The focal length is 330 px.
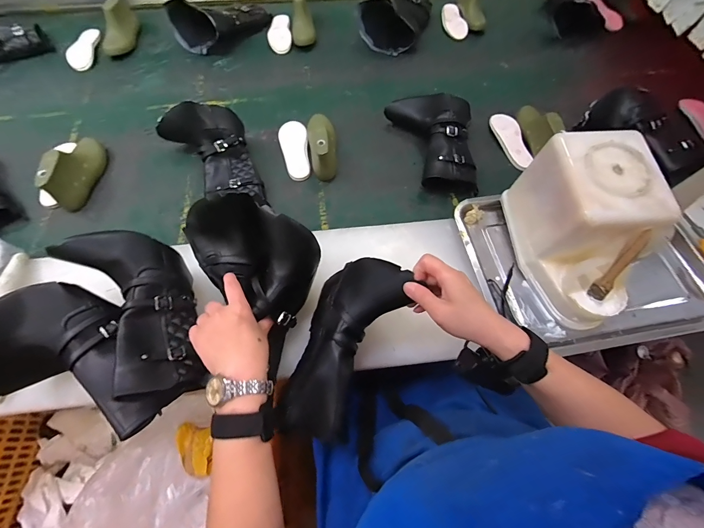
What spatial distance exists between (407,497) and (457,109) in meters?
0.71

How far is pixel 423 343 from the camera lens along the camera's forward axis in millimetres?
488

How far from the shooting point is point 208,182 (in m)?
0.66

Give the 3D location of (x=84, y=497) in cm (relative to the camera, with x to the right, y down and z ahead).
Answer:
(-45.1, 39.4, 55.5)

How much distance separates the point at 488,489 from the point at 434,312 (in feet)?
0.53

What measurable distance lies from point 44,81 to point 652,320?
1.42 m

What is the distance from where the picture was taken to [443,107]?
722 mm

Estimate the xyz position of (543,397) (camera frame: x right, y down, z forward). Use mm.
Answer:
(201, 140, 346)

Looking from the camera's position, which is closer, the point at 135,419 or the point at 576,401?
the point at 576,401

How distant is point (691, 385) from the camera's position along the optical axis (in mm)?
1124

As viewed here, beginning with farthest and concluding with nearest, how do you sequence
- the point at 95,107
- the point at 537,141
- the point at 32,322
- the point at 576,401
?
the point at 95,107, the point at 537,141, the point at 32,322, the point at 576,401

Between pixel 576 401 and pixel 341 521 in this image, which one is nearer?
pixel 576 401

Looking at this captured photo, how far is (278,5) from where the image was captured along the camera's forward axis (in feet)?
3.10

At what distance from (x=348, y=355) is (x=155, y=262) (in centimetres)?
29.9

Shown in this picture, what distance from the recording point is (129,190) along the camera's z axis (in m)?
0.69

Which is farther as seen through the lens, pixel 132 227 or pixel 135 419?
pixel 132 227

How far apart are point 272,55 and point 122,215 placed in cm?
57.7

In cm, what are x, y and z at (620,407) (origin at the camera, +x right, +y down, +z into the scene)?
(26.8, 14.4, 32.9)

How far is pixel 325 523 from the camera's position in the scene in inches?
17.78

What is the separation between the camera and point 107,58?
0.88 m

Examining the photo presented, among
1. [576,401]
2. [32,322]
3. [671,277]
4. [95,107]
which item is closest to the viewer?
[576,401]

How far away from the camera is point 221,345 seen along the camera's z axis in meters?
0.36

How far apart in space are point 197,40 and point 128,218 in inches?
21.78
